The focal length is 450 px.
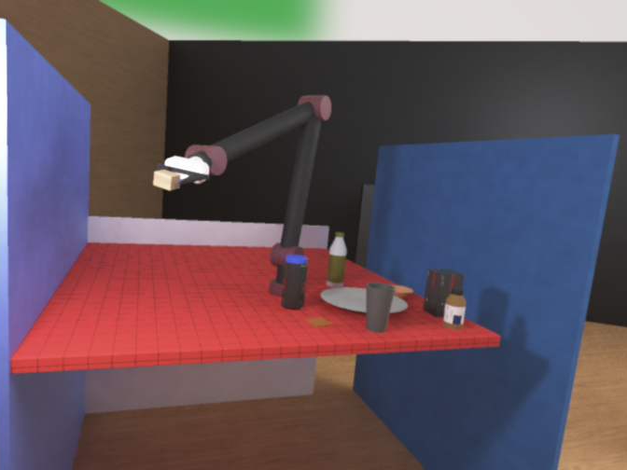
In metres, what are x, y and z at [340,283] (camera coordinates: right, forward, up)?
(0.090, 1.515, -0.163)

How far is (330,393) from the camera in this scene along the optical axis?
95.35 inches

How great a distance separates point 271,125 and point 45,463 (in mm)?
1079

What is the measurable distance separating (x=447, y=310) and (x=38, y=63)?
1.126m

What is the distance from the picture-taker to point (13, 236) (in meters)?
0.770

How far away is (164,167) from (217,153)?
0.177 meters

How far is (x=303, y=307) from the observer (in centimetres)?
125.6

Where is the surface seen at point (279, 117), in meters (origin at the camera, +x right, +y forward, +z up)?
(-0.097, 1.266, 0.336)

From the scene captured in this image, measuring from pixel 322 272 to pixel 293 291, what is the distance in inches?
20.14

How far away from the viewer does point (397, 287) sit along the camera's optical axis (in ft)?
4.906

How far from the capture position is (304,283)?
4.009ft

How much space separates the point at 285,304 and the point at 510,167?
34.54 inches

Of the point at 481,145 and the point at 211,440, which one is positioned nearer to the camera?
the point at 481,145

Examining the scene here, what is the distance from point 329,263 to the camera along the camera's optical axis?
1.515 meters

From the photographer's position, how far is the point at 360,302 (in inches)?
52.90

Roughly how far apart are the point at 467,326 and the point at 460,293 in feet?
0.353

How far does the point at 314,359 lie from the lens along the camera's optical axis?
2.355m

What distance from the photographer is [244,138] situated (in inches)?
46.37

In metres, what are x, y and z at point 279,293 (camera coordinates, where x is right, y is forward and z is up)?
(-0.102, 1.333, -0.175)
